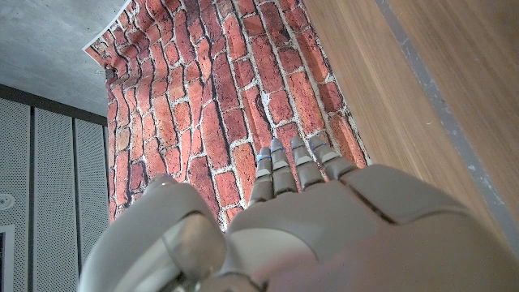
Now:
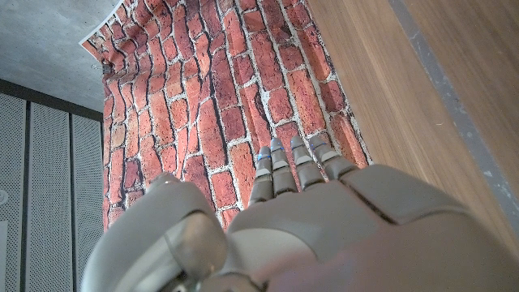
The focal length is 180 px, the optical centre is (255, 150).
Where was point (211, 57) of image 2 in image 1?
[212, 61]
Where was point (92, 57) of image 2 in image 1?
[94, 63]
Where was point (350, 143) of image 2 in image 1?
[349, 142]
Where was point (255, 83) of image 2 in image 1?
[256, 85]
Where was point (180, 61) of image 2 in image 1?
[182, 65]
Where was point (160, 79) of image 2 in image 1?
[162, 83]
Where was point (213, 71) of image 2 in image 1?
[215, 75]
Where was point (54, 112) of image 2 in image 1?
[58, 117]
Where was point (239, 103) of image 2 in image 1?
[241, 105]
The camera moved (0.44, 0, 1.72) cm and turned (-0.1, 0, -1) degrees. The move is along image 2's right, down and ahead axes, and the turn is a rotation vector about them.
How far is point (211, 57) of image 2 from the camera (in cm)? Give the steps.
Match in image 1: (212, 61)
Lens distortion: small, but non-square pixels can throw off triangulation
Estimated depth ≈ 58.2 cm
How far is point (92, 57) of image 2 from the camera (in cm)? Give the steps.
Match in image 1: (94, 63)
Lens distortion: small, but non-square pixels can throw off triangulation
Estimated depth ≈ 100.2 cm
